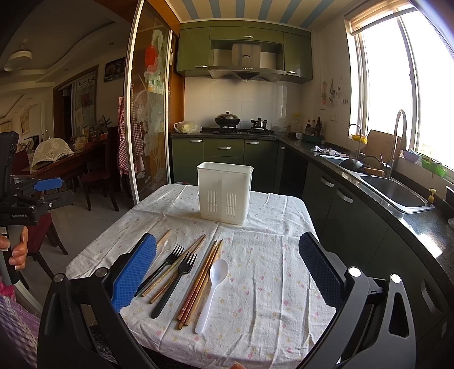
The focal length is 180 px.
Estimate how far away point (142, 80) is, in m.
1.16
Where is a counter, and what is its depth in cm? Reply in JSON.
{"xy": [361, 195], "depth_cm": 53.4}
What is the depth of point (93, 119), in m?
2.43
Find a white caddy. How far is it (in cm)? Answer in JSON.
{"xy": [224, 193], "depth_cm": 46.1}
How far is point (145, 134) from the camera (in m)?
1.41
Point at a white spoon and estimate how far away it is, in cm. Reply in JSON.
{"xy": [212, 293], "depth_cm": 27.3}
